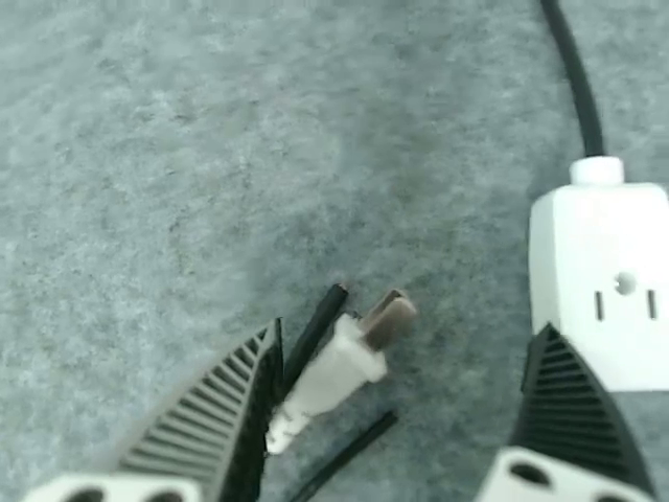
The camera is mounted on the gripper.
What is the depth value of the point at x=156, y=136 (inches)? The camera is separated from the point at x=156, y=136 by 5.8 in.
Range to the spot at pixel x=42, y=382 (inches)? The picture puts the spot at pixel x=42, y=382 at a depth of 5.5 in.
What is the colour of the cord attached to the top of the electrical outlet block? The cord is black.
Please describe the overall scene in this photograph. Two dark, ridged gripper fingers reach in from the lower edge of the view over a mottled grey surface. A white plug with metal prongs lies near the left finger, with thin black pieces beside it. On the right is a white electrical outlet block with a black cord leading from its top.
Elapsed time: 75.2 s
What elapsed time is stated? 75.2 s
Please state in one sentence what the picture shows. The picture shows a gripper above a grey surface on which lie a white plug and a white electrical outlet block with a cord.
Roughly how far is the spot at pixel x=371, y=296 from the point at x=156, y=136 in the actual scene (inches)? A string stretched from the spot at pixel x=371, y=296 to the point at x=156, y=136 would measure 3.3 in.
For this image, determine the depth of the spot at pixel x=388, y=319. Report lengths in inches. The picture puts the spot at pixel x=388, y=319 at a depth of 4.5 in.
